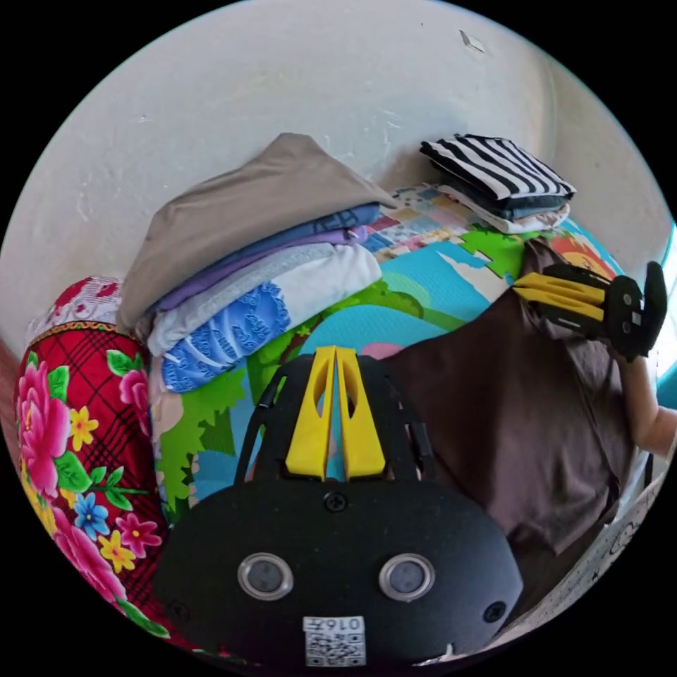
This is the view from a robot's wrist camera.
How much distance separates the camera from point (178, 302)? 29.4 cm.
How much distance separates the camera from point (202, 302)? 27.4 cm.
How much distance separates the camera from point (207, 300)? 27.5 cm.
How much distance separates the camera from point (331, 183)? 28.6 cm.
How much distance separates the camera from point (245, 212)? 25.0 cm.
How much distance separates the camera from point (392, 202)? 28.8 cm.
